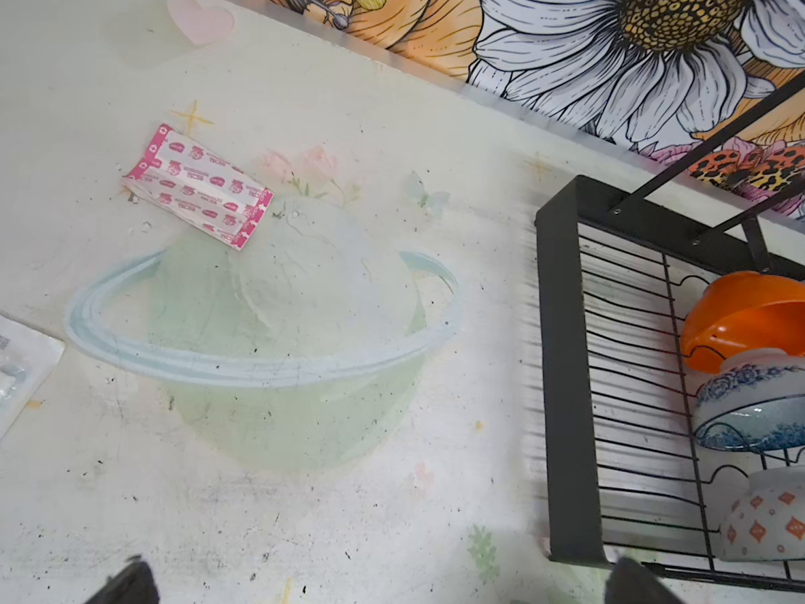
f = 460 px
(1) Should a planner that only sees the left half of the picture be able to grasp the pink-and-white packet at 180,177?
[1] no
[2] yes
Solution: [2]
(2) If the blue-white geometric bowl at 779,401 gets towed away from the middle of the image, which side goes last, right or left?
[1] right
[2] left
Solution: [2]
